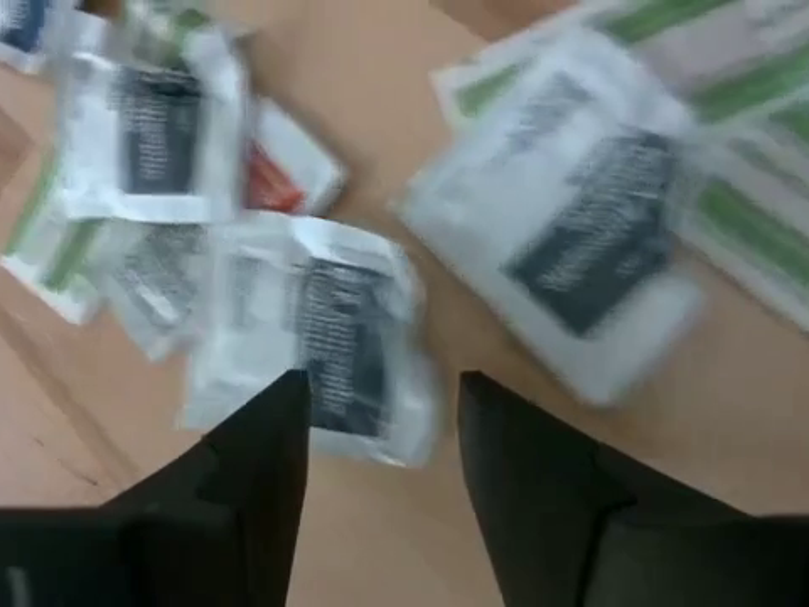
left or right for the white antiseptic packet at (316,292)
left

Describe the move, relative to the hand, that would put the fingertips at the pale-green strip at (757,233).
right: 5.6 cm, up: 3.7 cm and back: 1.1 cm

Gripper vs the white antiseptic packet at (316,292) in the camera picture: move up or move down to point straight at it?
up

For this image, determine the depth of the white antiseptic packet at (316,292).
about 10.6 cm

